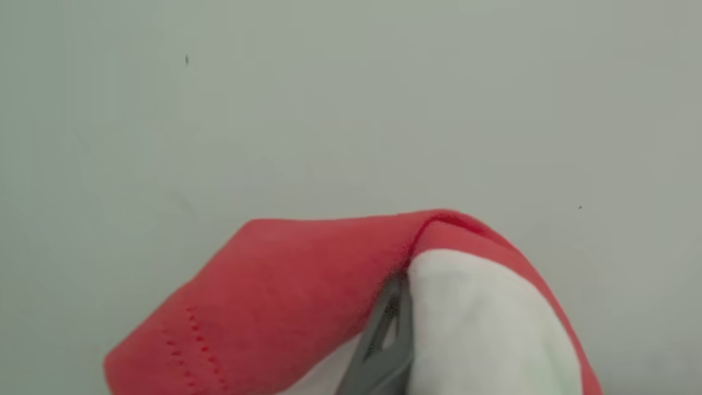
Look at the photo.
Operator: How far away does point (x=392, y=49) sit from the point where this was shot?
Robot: Depth: 0.548 meters.
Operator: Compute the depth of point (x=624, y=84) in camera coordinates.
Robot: The camera is 0.582 meters from point (x=624, y=84).
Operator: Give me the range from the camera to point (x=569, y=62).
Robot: Maybe 0.569 meters.
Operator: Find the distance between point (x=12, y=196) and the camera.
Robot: I'd estimate 0.551 meters.
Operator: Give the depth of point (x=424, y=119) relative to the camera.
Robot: 0.573 meters, roughly.
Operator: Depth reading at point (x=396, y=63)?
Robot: About 0.553 meters from the camera.
